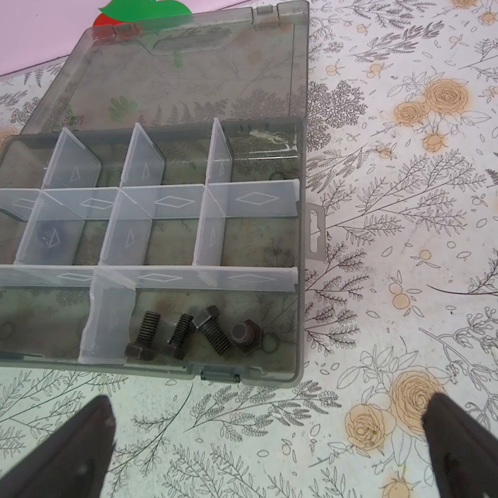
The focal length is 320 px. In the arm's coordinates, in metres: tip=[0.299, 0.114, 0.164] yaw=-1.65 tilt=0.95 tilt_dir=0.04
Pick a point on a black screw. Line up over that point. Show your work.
Black screw: pixel (173, 349)
Where the gripper would land: (302, 408)
Error right in the picture ≈ -0.094 m
Error up in the picture ≈ 0.038 m
Picture right, in the arm's axes = (cos(yaw), sin(yaw)) = (cos(-1.65), sin(-1.65)) = (-0.079, -0.997)
Picture up, in the arm's axes = (-sin(yaw), cos(yaw)) = (0.997, -0.079)
Move = error right × picture right + error up × picture up = -0.094 × (-0.079, -0.997) + 0.038 × (0.997, -0.079) = (0.045, 0.091) m
Target = tip + move = (0.299, 0.114) + (0.045, 0.091) = (0.344, 0.205) m
Length of the move = √(0.045² + 0.091²) = 0.102 m
Lined up before the move (within 0.02 m)? 0.102 ≥ 0.02, so no
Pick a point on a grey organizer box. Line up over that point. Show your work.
Grey organizer box: pixel (84, 246)
Where the gripper would land: (302, 408)
Error right in the picture ≈ -0.204 m
Error up in the picture ≈ 0.132 m
Picture right, in the arm's axes = (cos(yaw), sin(yaw)) = (cos(-1.65), sin(-1.65)) = (-0.079, -0.997)
Picture up, in the arm's axes = (-sin(yaw), cos(yaw)) = (0.997, -0.079)
Move = error right × picture right + error up × picture up = -0.204 × (-0.079, -0.997) + 0.132 × (0.997, -0.079) = (0.148, 0.193) m
Target = tip + move = (0.299, 0.114) + (0.148, 0.193) = (0.447, 0.307) m
Length of the move = √(0.148² + 0.193²) = 0.243 m
Lined up before the move (within 0.02 m)? 0.243 ≥ 0.02, so no
